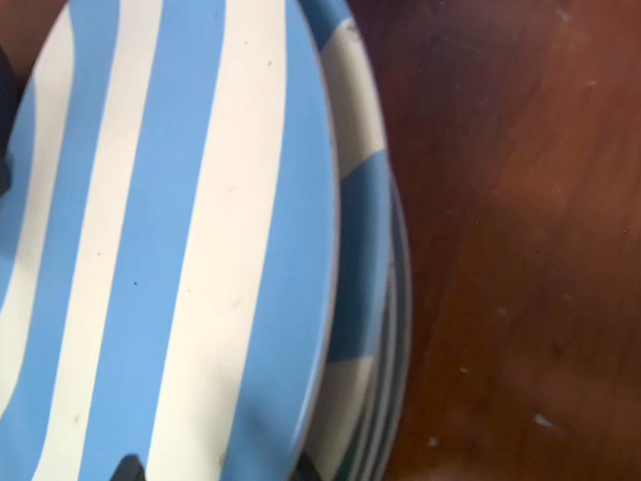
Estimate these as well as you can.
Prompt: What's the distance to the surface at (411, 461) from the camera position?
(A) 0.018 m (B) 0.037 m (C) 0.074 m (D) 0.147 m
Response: D

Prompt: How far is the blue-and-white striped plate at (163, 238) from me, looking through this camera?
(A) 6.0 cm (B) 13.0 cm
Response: B

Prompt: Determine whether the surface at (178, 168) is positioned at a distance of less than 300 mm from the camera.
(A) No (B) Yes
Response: B

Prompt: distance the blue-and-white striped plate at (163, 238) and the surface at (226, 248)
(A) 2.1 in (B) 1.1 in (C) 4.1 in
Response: B

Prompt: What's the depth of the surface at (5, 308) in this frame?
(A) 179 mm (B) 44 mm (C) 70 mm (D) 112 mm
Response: A

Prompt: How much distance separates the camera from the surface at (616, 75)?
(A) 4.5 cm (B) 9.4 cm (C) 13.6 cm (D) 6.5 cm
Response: C

